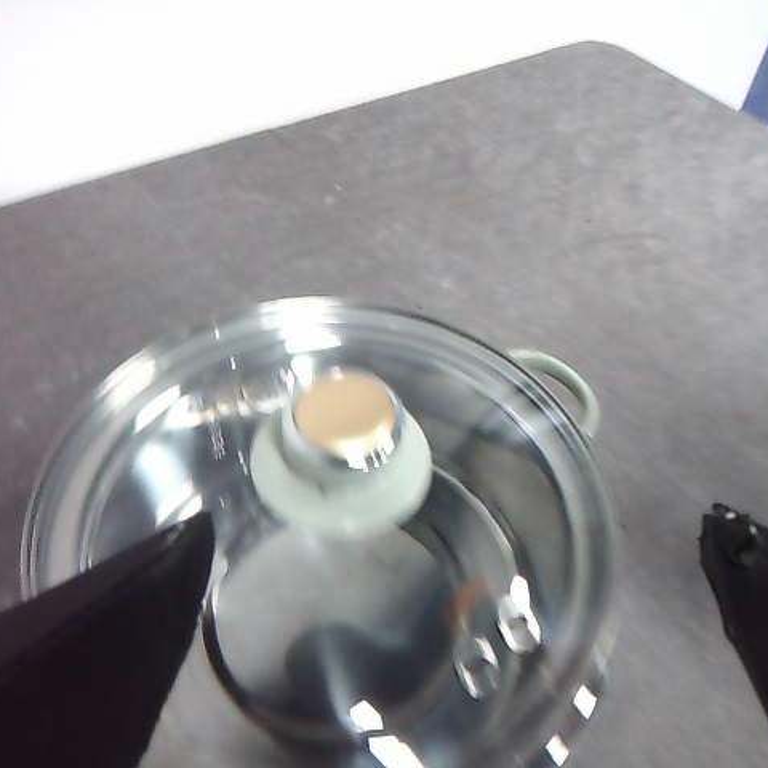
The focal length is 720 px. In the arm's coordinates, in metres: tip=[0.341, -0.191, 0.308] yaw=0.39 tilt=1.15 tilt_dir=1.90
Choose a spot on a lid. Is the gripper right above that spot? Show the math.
Lid: pixel (402, 492)
Going straight down, the gripper lands: below the picture
Error right in the picture ≈ -0.008 m
Error up in the picture ≈ 0.103 m
Picture right, in the arm's axes = (cos(yaw), sin(yaw)) = (cos(0.39), sin(0.39)) = (0.925, 0.380)
Picture up, in the arm's axes = (-sin(yaw), cos(yaw)) = (-0.380, 0.925)
Move = error right × picture right + error up × picture up = -0.008 × (0.925, 0.380) + 0.103 × (-0.380, 0.925) = (-0.047, 0.092) m
Target = tip + move = (0.341, -0.191) + (-0.047, 0.092) = (0.294, -0.099) m
Length of the move = √((-0.047)² + 0.092²) = 0.103 m
Lined up (within 0.02 m)? 0.103 ≥ 0.02, so no
